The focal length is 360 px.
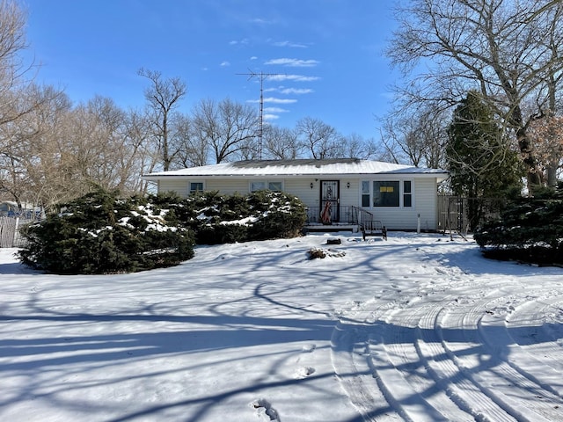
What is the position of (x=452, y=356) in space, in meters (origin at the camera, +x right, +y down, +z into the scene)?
(1.64, 1.40, 3.48)

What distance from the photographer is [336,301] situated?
577 centimetres

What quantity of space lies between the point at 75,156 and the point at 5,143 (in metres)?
7.77

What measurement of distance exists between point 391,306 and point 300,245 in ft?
21.4

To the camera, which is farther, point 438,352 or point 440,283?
point 440,283

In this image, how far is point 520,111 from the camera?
56.5 ft

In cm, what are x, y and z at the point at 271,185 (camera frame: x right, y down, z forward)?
(-50, -128, 1792)

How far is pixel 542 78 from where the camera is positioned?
6.71 meters

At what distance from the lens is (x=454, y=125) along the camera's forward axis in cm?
1934

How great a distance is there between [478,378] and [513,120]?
54.1 feet

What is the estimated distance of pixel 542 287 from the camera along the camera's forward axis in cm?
676

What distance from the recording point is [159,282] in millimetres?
7320

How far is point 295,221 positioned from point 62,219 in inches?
307

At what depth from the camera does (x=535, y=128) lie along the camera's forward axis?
18391 millimetres

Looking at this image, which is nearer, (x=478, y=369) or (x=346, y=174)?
(x=478, y=369)

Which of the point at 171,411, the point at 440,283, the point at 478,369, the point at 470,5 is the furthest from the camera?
the point at 470,5

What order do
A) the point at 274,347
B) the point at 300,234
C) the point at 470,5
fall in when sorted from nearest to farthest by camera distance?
the point at 274,347
the point at 470,5
the point at 300,234

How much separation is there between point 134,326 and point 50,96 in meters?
24.0

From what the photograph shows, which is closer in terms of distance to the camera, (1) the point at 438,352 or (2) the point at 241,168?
(1) the point at 438,352

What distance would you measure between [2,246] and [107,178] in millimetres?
13821

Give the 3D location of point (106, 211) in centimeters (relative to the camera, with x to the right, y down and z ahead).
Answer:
(-441, 1, 910)

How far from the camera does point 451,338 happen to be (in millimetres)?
4023

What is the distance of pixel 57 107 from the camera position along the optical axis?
2395cm
